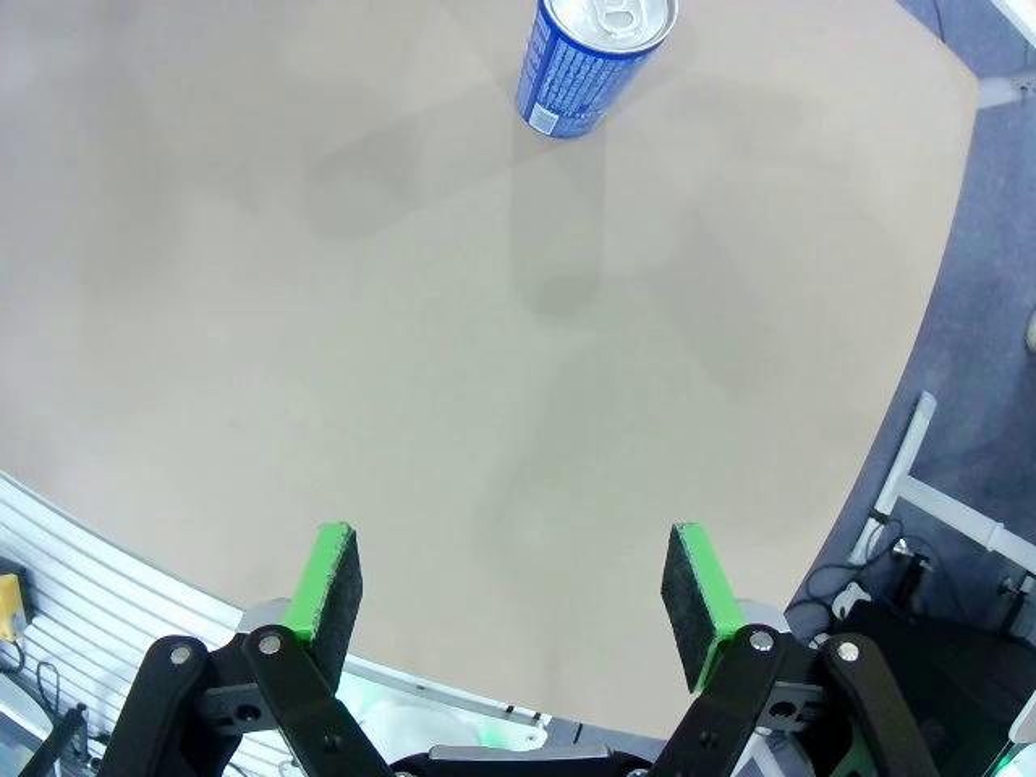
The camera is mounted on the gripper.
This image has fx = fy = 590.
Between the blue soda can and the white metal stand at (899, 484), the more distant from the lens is the white metal stand.
